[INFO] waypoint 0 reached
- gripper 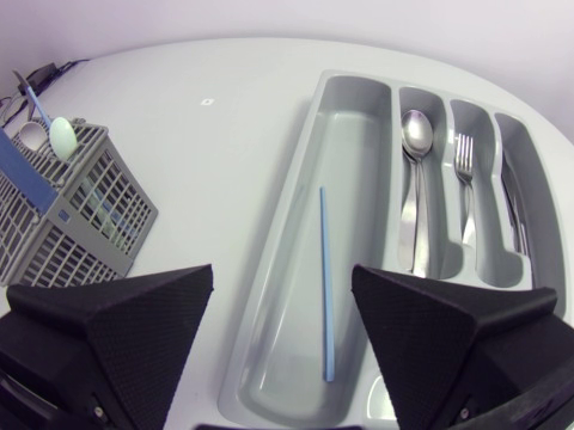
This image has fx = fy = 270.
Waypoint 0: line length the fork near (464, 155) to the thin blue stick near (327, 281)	8.8 in
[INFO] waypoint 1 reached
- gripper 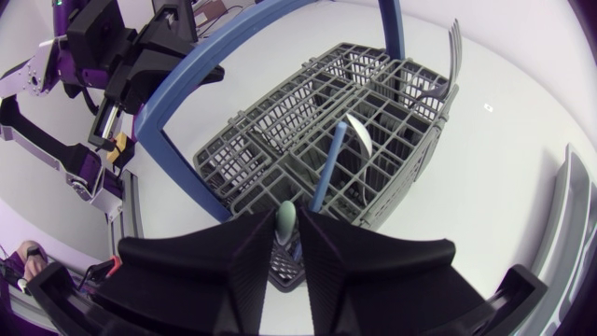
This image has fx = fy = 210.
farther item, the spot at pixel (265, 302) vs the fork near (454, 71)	the spot at pixel (265, 302)
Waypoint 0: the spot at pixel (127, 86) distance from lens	17.7 in
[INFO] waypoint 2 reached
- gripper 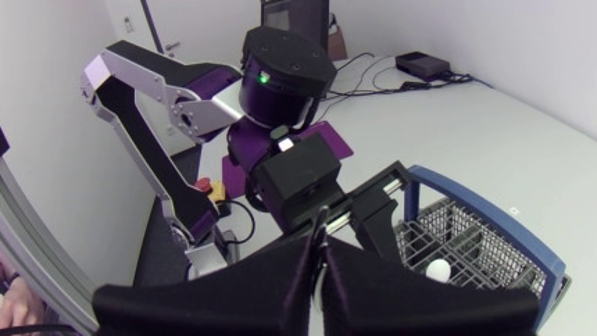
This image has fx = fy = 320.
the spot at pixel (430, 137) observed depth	29.8 in
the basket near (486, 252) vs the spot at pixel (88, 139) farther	the spot at pixel (88, 139)
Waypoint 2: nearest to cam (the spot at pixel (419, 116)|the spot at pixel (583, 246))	the spot at pixel (583, 246)
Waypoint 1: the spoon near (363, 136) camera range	4.9 in
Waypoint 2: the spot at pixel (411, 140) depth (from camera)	30.3 in
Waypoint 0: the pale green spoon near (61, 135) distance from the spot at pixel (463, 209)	14.6 in
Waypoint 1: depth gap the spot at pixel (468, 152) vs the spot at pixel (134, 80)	3.6 in
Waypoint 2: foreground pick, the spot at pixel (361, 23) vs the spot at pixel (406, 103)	the spot at pixel (406, 103)
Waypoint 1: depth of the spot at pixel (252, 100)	16.5 in
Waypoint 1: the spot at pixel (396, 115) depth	5.8 in
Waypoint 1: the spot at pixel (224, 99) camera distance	18.0 in
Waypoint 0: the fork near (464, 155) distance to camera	10.6 in
